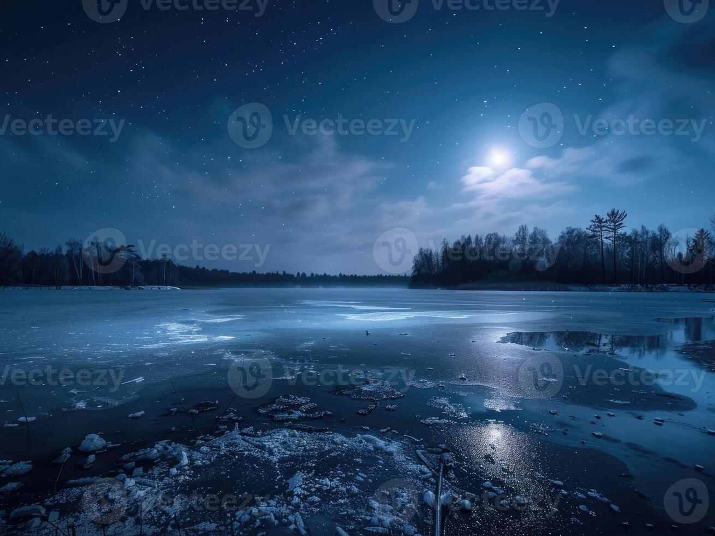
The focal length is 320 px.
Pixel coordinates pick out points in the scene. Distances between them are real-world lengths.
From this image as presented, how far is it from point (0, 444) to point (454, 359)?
7.56 m

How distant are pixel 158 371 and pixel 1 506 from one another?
4022 millimetres

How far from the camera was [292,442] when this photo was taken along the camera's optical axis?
3.66 meters

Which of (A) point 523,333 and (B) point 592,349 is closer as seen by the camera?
(B) point 592,349

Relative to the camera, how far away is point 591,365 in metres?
7.16

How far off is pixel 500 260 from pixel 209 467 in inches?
2944

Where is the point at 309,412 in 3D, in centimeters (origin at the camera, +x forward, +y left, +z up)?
(451, 72, -207)

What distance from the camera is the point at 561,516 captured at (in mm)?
2626

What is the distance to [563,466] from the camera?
3318mm

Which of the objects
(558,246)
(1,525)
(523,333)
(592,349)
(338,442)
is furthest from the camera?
(558,246)

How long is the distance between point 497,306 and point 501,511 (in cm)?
2285

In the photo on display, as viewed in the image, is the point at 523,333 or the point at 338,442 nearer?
the point at 338,442

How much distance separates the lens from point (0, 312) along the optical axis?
16277mm

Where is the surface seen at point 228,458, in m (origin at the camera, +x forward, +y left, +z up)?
(3.27, 1.38, -2.01)

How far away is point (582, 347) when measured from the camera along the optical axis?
8961 millimetres

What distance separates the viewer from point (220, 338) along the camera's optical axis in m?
9.77

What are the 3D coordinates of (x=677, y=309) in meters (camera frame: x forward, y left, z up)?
(20.17, -18.58, -2.50)

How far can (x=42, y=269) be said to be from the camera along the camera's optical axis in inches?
2583

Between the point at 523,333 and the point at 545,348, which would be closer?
the point at 545,348

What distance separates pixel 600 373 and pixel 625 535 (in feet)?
16.4

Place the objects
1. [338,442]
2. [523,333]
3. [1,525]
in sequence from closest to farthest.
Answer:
1. [1,525]
2. [338,442]
3. [523,333]

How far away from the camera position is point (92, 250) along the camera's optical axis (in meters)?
73.3

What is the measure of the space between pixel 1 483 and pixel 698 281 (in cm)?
8283
